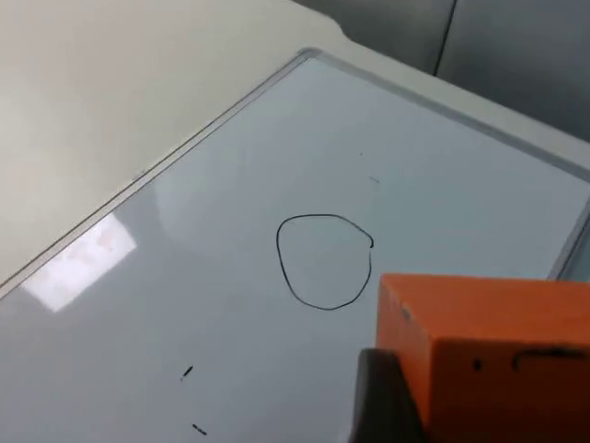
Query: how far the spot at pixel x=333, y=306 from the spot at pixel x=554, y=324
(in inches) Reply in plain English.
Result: Around 15.7in, point to point.
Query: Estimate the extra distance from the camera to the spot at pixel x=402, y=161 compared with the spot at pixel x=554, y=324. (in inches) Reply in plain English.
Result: By about 20.4in.
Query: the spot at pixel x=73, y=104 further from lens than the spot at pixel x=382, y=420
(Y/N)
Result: Y.
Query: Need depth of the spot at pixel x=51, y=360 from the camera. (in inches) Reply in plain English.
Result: Maybe 17.7in.
